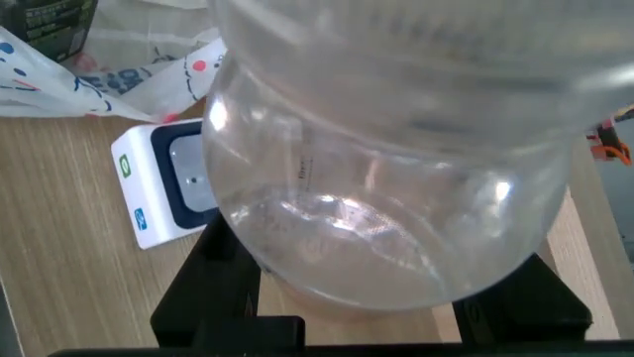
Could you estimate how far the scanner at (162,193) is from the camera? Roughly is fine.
about 24 cm
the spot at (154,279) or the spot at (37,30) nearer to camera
the spot at (37,30)
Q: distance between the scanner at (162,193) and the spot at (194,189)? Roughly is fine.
about 2 cm
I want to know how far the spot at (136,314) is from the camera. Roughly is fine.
about 26 cm
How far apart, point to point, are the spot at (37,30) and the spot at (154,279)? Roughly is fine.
about 20 cm
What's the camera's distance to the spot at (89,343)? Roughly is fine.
about 23 cm
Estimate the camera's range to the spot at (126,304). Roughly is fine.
about 25 cm
